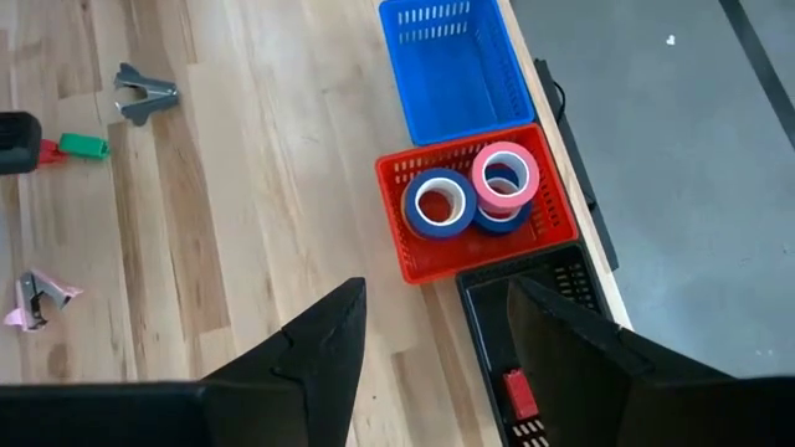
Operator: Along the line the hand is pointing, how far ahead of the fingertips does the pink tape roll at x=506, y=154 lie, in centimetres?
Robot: Roughly 26.4 centimetres ahead of the tips.
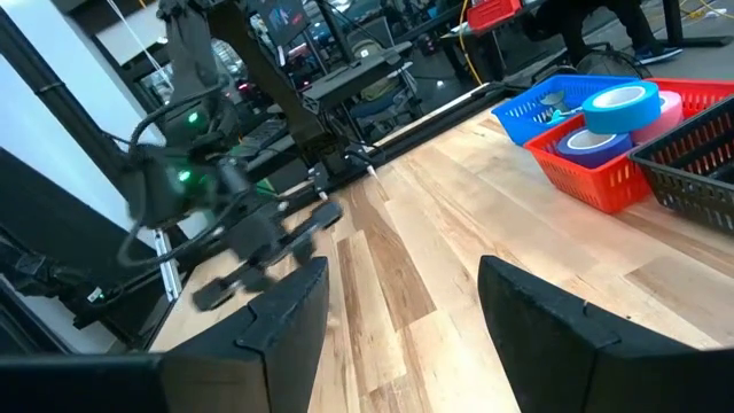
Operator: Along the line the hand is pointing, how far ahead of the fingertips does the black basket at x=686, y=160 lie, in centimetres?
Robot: Roughly 19.9 centimetres ahead of the tips.
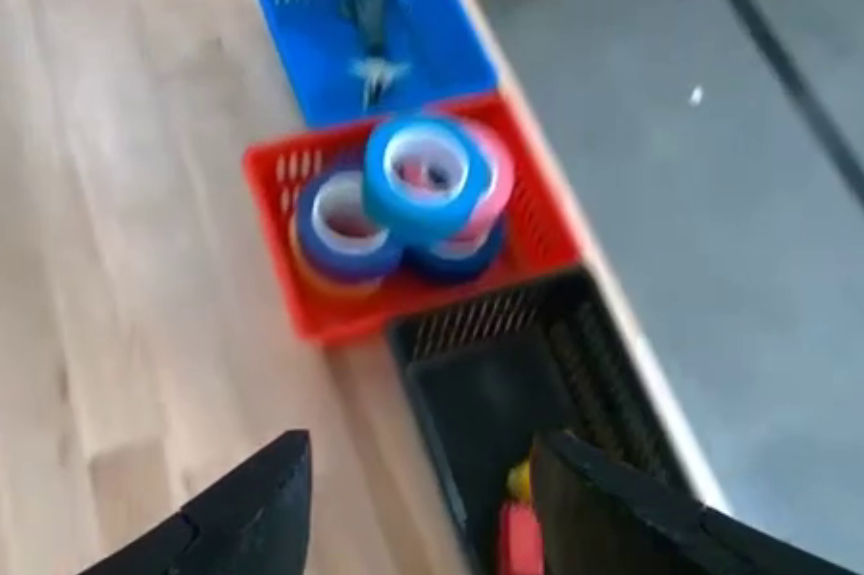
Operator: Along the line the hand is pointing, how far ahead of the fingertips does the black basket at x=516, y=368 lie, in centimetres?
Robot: Roughly 22.7 centimetres ahead of the tips.
